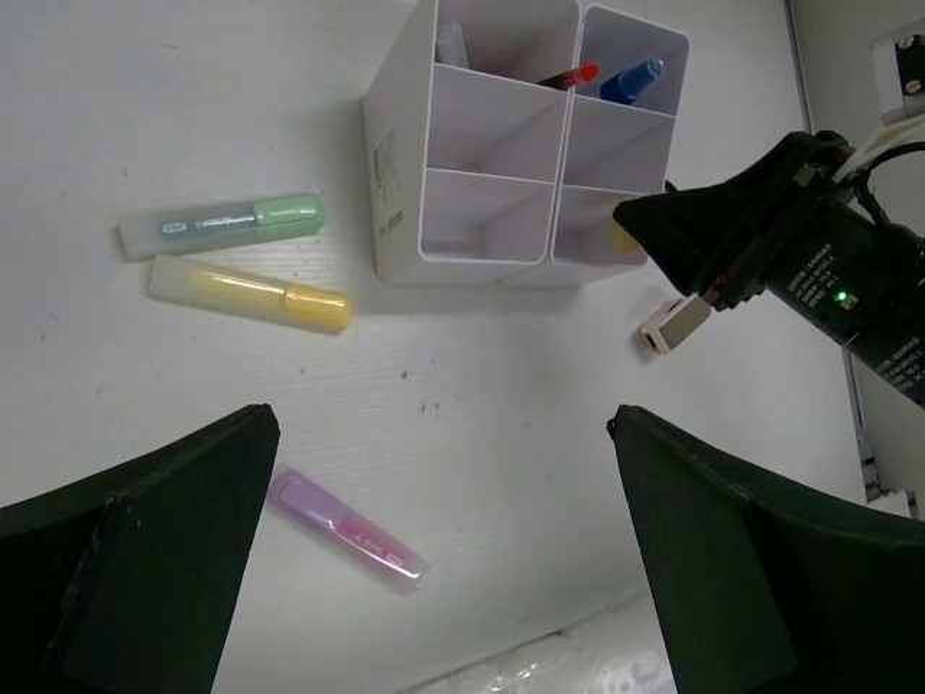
Input: How long is the yellow highlighter seen at (181, 281) physically, in millimetres?
Output: 116 mm
Input: Let's figure out how wide the green highlighter seen at (226, 224) is. Report lengths in millimetres.
Output: 26 mm
Input: To pick up the yellow highlighter seen at (181, 281), how wide is it across, in millimetres?
Output: 26 mm
